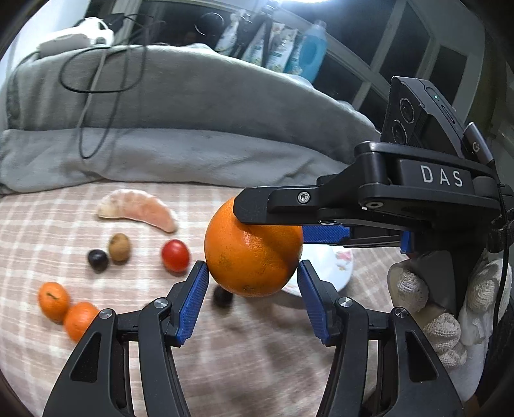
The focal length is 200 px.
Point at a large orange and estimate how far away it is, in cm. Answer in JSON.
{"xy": [254, 257], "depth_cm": 10.0}
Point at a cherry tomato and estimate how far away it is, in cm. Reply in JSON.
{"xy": [175, 255], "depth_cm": 17.5}
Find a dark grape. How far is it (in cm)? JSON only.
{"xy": [97, 260], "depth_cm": 14.5}
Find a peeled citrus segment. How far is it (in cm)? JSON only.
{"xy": [138, 208], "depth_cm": 21.1}
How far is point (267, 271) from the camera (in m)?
0.102
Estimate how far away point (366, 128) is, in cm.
40.0
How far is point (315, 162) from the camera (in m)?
0.389
